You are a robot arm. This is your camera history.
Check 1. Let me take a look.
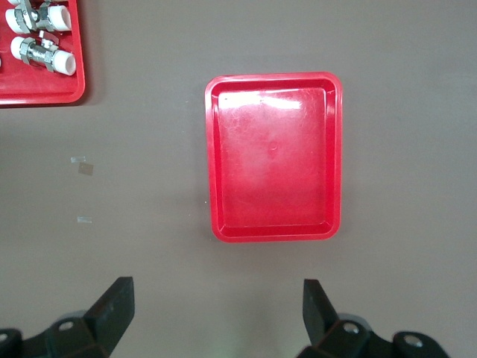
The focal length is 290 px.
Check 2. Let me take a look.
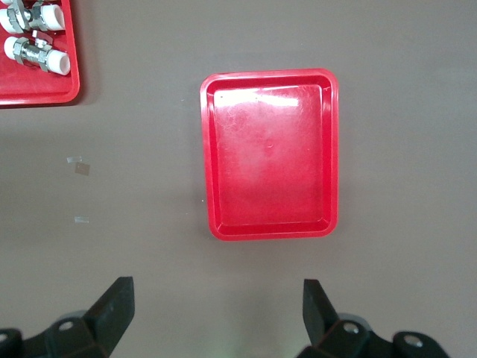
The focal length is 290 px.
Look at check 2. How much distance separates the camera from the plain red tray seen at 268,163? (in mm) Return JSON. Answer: {"estimate_mm": 600}
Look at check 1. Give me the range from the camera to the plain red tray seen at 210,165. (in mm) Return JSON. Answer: {"estimate_mm": 574}
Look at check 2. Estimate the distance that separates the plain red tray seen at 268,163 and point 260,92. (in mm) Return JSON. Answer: {"estimate_mm": 145}
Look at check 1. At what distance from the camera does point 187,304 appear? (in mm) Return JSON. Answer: {"estimate_mm": 656}
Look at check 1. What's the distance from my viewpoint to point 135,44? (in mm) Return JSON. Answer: {"estimate_mm": 569}
